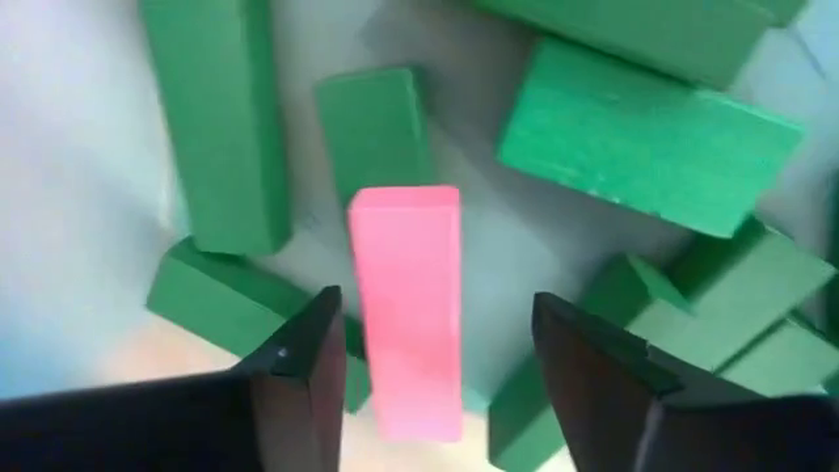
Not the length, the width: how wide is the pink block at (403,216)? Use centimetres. 2.3cm
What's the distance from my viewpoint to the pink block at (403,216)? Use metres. 0.093m
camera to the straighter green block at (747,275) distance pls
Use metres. 0.111m
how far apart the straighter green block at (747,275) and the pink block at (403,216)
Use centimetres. 9.3cm
